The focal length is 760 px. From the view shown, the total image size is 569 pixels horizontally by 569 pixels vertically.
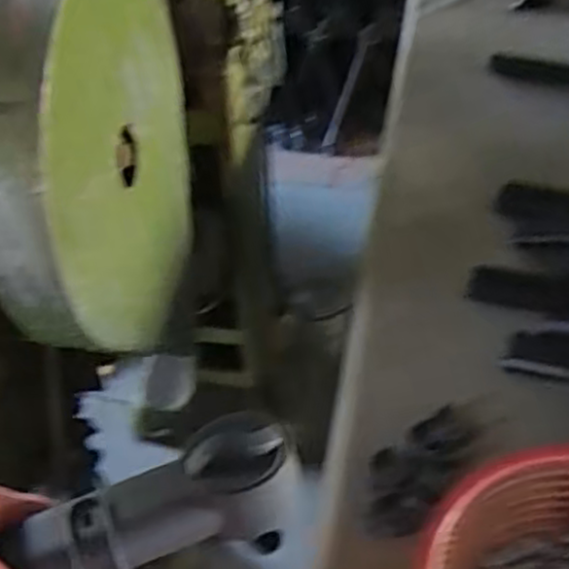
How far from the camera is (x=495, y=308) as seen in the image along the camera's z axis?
3.115 feet

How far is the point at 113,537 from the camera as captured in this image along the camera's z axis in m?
0.414

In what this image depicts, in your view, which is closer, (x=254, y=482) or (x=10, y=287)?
(x=254, y=482)

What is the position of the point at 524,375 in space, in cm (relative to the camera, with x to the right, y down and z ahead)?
(26.7, 10.3, 86.7)

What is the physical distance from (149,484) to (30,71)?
0.386 m

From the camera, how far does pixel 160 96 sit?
916mm

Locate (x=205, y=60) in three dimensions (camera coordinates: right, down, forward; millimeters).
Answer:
(-109, -305, 1060)

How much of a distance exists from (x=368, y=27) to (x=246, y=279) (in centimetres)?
100.0

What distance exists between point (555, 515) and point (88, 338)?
0.484 m

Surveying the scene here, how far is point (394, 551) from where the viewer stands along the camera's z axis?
72.1cm

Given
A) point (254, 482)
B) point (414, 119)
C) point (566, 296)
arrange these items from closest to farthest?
point (254, 482)
point (566, 296)
point (414, 119)

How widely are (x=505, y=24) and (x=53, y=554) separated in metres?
1.372

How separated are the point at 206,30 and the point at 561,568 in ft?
2.505

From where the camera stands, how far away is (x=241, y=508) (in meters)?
0.419

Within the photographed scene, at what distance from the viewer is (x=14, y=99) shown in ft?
2.107

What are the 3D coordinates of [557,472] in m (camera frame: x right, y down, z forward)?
(0.252, 0.174, 0.714)

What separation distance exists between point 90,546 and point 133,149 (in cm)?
54.0

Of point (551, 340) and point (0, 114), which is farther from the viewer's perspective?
point (551, 340)

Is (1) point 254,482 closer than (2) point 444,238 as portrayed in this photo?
Yes

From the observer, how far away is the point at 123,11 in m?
0.764

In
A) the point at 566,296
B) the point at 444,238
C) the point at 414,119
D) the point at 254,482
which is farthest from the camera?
the point at 414,119

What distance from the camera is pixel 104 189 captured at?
31.58 inches

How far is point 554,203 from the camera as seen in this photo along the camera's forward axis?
1.075 m
